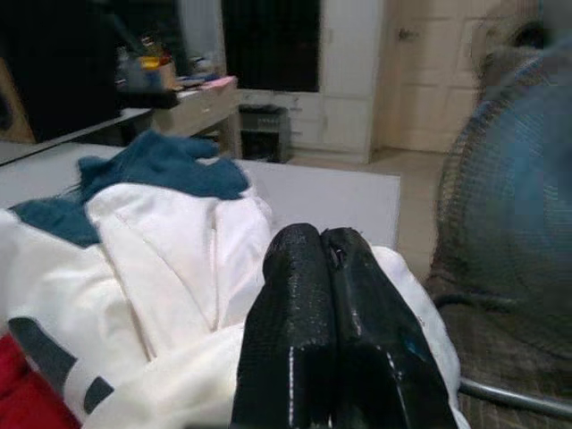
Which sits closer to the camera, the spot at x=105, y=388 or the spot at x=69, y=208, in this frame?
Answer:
the spot at x=105, y=388
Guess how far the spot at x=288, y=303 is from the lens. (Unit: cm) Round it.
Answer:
approximately 6cm
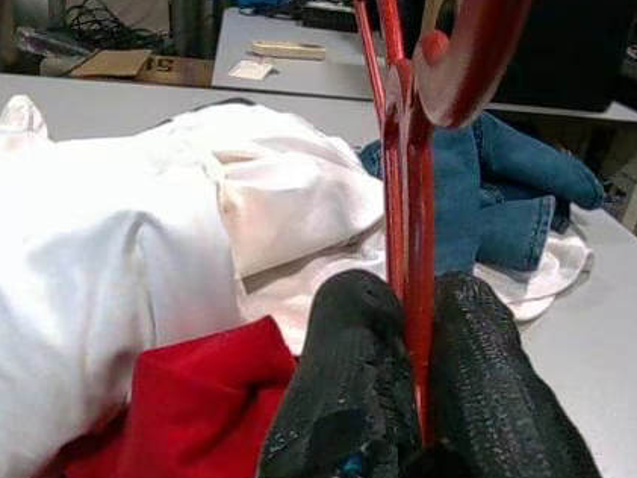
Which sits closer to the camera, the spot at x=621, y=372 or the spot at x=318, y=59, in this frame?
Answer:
the spot at x=621, y=372
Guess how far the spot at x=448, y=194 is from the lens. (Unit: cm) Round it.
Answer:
approximately 44cm
